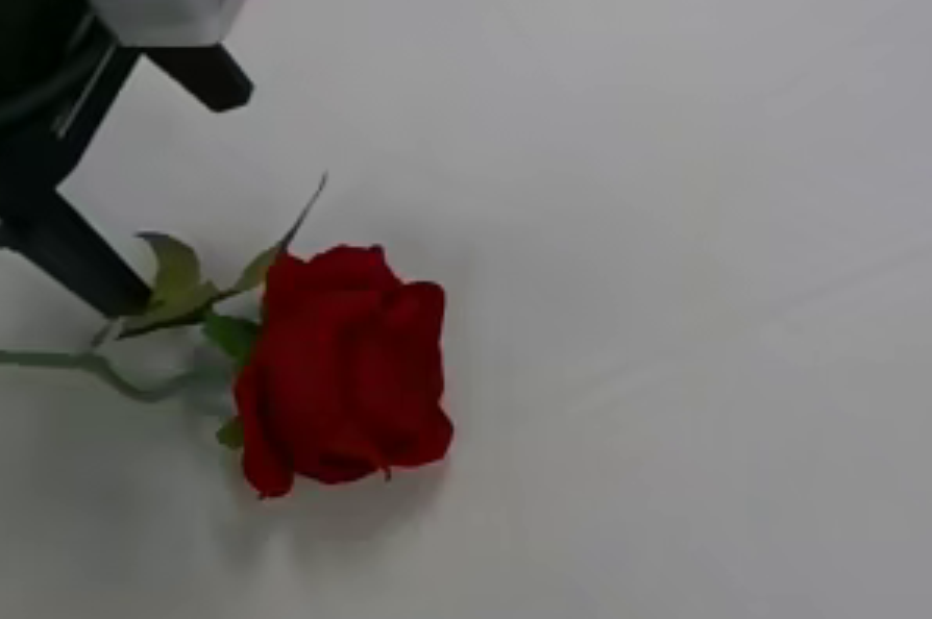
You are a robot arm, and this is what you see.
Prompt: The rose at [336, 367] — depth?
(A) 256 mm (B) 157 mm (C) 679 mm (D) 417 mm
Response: (D) 417 mm

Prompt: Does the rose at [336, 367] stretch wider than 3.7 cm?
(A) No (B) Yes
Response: (B) Yes

